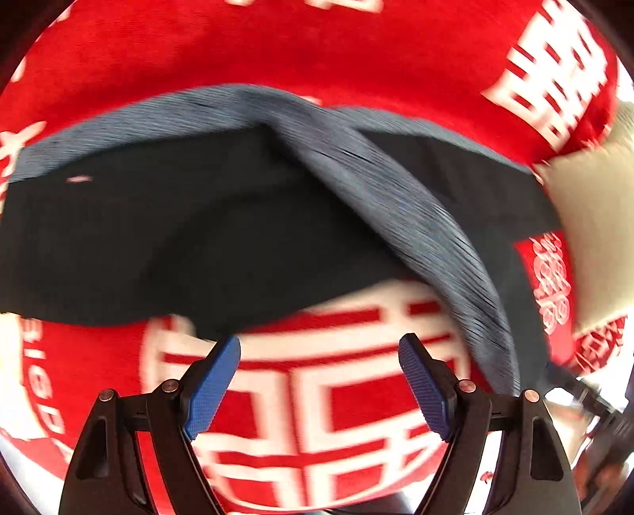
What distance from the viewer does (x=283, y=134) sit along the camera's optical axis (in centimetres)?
17.7

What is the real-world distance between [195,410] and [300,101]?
0.218m

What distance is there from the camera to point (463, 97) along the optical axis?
24.8cm

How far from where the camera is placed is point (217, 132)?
178 millimetres

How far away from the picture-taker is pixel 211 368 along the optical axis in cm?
7.9

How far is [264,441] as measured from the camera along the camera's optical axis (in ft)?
0.475

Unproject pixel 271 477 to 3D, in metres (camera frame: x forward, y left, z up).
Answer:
(0.138, 0.037, -0.164)

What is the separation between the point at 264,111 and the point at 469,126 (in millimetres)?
323

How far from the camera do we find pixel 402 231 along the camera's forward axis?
0.171 meters

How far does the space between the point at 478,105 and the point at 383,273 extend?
1.130 feet

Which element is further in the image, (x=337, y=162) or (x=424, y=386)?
(x=337, y=162)

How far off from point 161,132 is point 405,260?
23.8 cm

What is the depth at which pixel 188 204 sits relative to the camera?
155mm

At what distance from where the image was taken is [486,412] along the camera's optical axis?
0.052 m

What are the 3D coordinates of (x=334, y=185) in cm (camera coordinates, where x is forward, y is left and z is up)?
(17.2, -1.2, 6.1)

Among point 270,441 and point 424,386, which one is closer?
point 424,386

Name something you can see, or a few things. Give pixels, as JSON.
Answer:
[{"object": "red printed cloth", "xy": [277, 52]}]
